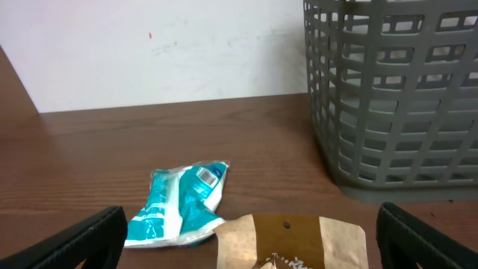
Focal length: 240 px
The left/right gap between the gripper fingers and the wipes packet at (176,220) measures 6.8 centimeters left.
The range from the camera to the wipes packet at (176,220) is 25.9 centimeters.
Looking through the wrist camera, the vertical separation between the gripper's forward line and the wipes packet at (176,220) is 12.4 centimeters down.
